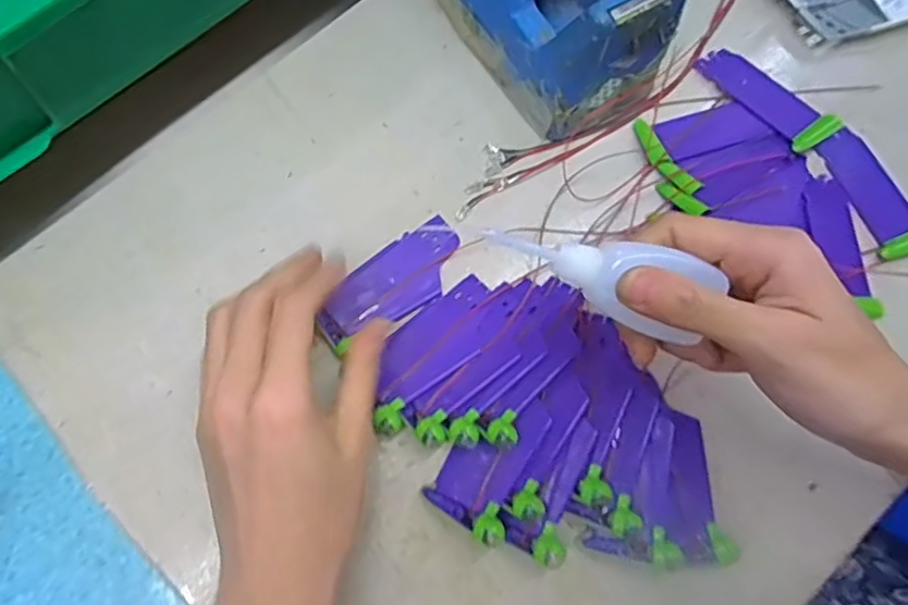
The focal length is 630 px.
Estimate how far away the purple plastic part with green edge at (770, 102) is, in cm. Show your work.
Endpoints: (699, 59), (826, 141)
Physical size ≈ 8.8 cm
Size in the image = √((826 − 699)² + (141 − 59)²) = 151 px
Distance = focal length × physical size ÷ size in the image = 630 × 8.8 ÷ 151 = 36.7 cm
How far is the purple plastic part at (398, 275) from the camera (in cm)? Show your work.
Endpoints: (320, 331), (459, 238)
Physical size ≈ 9.0 cm
Size in the image = √((459 − 320)² + (331 − 238)²) = 167 px
Distance = focal length × physical size ÷ size in the image = 630 × 9.0 ÷ 167 = 34.0 cm
